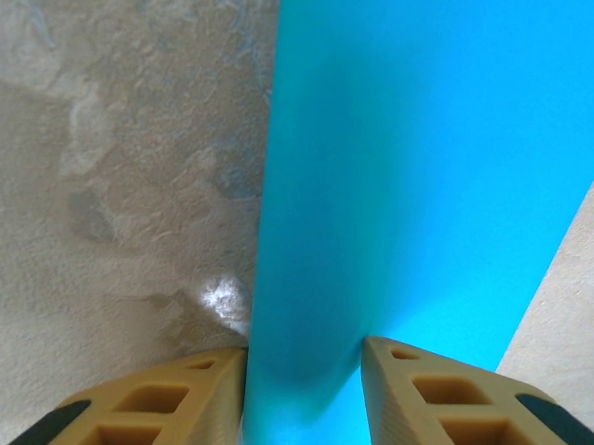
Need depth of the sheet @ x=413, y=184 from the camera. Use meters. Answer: about 0.078 meters
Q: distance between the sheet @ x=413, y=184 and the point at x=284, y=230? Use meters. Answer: about 0.029 meters
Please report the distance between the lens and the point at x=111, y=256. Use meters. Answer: about 0.068 meters
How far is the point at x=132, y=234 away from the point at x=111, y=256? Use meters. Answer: about 0.006 meters
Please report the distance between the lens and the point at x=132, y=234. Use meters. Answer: about 0.067 meters
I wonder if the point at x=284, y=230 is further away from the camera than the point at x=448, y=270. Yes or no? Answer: no
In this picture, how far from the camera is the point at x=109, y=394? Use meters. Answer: about 0.067 meters
